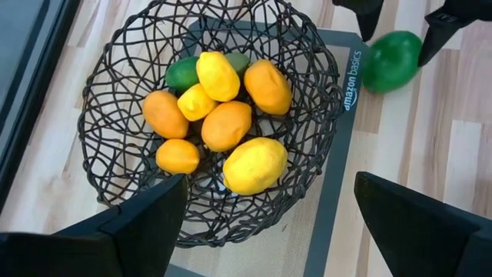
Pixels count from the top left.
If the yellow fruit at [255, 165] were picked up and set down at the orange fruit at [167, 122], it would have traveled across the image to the left.
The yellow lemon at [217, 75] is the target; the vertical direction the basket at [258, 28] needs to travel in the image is down.
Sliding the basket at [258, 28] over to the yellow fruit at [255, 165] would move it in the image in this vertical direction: down.
